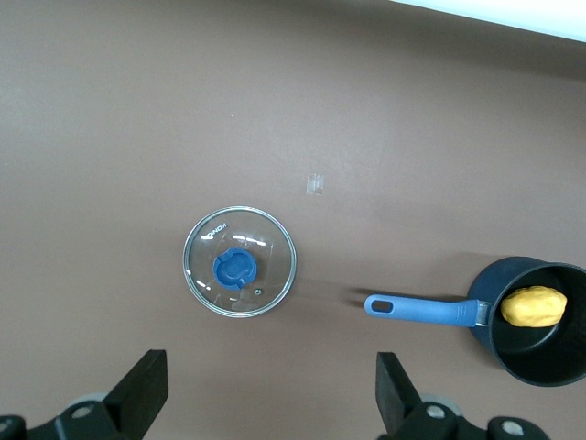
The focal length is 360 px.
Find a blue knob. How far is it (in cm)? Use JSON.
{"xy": [234, 266], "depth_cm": 49.5}
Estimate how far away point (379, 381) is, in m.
0.142
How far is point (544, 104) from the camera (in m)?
0.520
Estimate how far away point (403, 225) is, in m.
0.537
